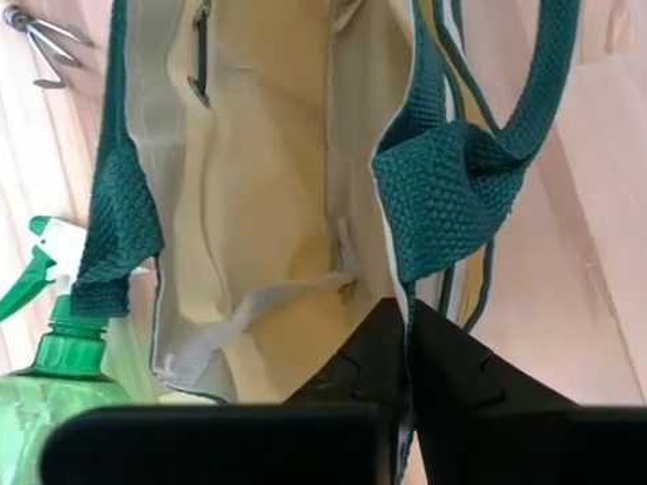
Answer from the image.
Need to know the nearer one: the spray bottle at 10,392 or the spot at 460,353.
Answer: The spot at 460,353 is nearer the lens.
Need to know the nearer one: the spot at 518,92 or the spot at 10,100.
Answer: The spot at 518,92 is nearer the lens.
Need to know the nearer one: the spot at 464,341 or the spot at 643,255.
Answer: The spot at 464,341 is nearer the lens.
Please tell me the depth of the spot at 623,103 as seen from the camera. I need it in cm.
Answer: 19.8 centimetres, roughly.
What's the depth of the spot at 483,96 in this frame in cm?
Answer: That's 21.8 centimetres.
